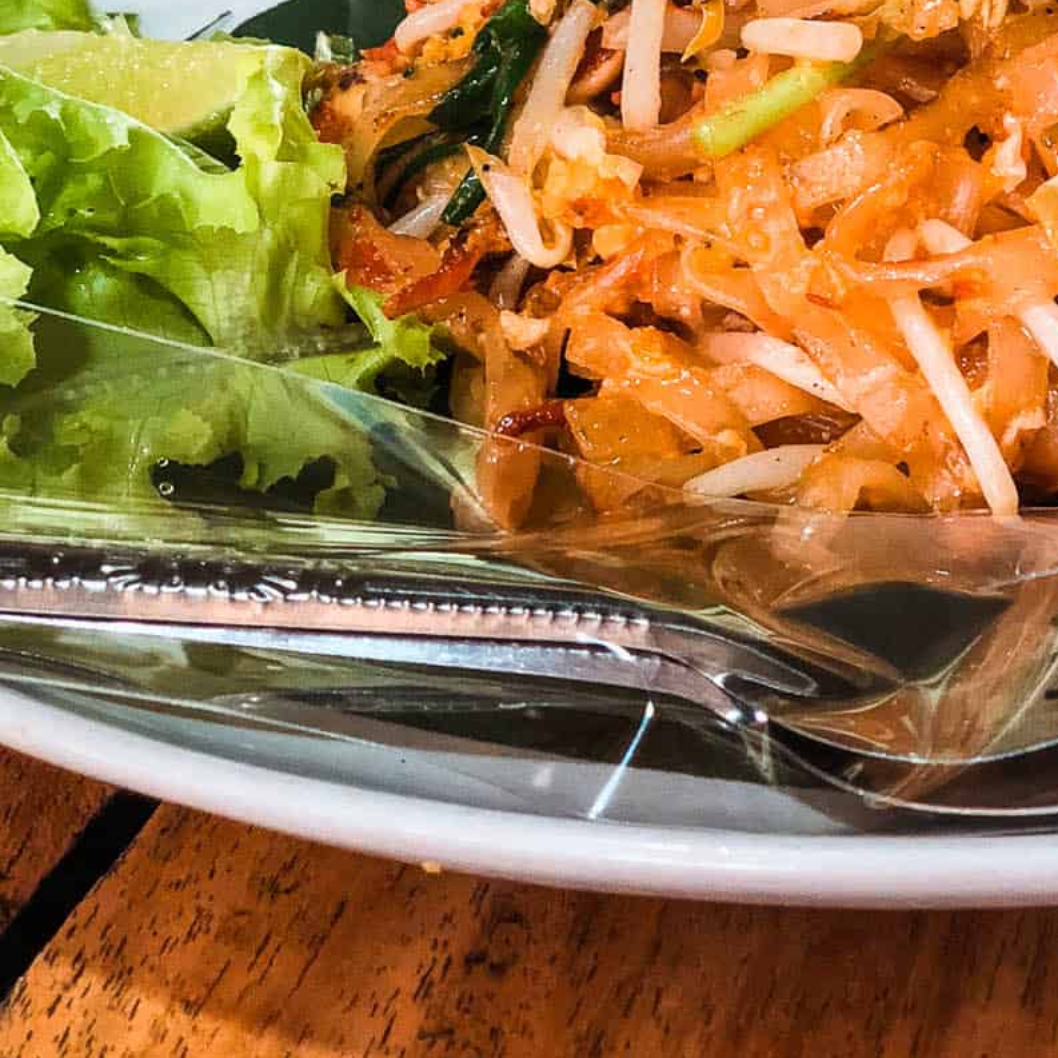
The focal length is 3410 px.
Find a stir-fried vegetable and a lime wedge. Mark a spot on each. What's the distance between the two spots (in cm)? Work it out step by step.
Stir-fried vegetable: pixel (490, 94), depth: about 38.7 cm
Lime wedge: pixel (142, 72), depth: about 39.6 cm
Gap across the image: about 4.1 cm
Depth gap = 39.6 - 38.7 = 0.9 cm
Straight-line distance = sqrt(gap across the image^2 + depth gap^2) = sqrt(4.1^2 + 0.9^2) = 4.2 cm
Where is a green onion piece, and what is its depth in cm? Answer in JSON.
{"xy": [771, 104], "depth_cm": 36.3}
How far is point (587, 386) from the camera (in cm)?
37.8
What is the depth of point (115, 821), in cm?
33.5
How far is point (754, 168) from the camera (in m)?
0.365
